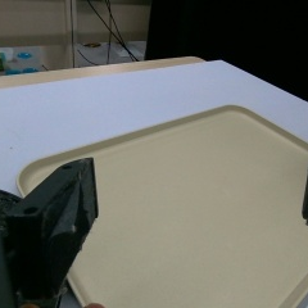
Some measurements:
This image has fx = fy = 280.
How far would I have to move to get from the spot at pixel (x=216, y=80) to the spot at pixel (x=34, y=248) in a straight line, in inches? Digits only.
23.8

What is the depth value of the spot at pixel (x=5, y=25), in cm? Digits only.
102.8

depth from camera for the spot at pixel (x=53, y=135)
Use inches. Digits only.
14.6

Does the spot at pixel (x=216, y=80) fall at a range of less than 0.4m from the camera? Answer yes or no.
No.

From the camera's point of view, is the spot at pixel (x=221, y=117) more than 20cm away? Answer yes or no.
Yes.

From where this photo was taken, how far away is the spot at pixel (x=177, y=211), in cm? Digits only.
29.0

